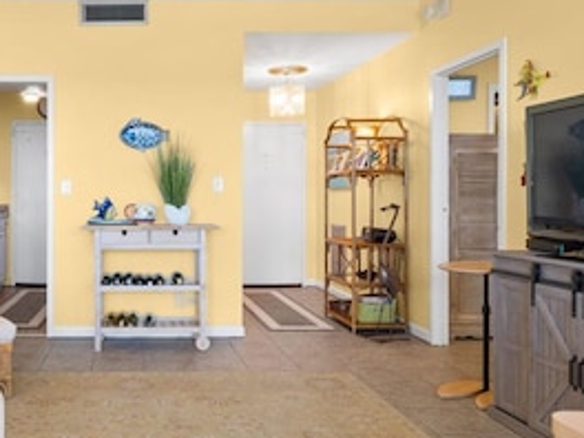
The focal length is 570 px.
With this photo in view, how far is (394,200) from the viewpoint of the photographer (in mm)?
5431

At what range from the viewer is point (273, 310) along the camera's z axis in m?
5.76

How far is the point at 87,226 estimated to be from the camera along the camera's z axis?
3.93 meters

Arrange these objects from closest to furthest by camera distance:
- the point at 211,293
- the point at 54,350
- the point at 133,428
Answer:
1. the point at 133,428
2. the point at 54,350
3. the point at 211,293

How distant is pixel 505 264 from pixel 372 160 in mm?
2015

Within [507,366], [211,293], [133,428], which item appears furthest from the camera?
[211,293]

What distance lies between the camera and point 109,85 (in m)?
4.25

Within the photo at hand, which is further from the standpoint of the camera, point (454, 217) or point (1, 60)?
point (454, 217)

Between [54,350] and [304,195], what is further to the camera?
[304,195]

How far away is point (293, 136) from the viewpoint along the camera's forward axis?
713 centimetres

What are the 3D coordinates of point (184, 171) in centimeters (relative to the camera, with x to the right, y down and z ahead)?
(-85, -37, 430)

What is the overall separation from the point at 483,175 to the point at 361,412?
2428mm

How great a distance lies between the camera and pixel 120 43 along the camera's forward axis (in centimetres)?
427

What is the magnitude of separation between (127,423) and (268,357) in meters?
1.51

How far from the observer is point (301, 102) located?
578 centimetres

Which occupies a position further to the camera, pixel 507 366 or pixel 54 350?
pixel 54 350

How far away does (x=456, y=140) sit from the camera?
4.82 metres

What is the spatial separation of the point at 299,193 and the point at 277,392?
13.3 ft

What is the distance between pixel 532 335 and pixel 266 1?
3.01 meters

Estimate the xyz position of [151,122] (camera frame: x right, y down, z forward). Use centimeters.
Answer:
(-113, -76, 435)

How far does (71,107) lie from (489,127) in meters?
3.49

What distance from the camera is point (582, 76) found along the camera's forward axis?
3247 millimetres

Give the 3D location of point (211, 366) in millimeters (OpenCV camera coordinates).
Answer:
(-567, 967, 3780)
